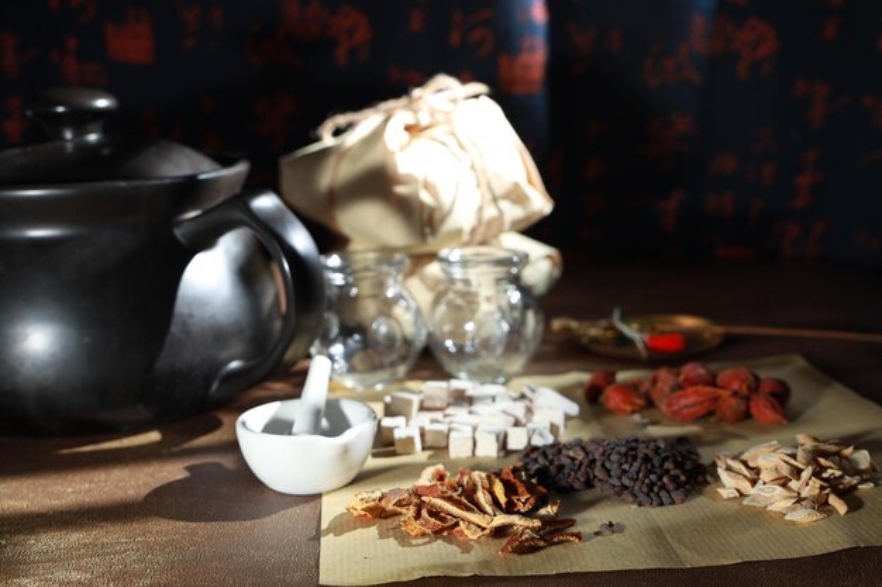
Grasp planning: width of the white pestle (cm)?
1.2 cm
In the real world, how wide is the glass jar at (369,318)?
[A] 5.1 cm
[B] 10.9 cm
A
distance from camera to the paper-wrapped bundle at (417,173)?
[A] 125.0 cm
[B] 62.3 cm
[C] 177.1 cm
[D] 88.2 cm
D
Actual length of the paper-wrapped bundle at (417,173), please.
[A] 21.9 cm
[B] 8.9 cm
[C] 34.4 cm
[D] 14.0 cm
D
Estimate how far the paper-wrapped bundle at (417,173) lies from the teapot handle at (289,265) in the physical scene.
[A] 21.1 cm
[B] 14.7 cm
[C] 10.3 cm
B
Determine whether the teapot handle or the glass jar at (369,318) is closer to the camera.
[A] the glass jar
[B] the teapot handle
B
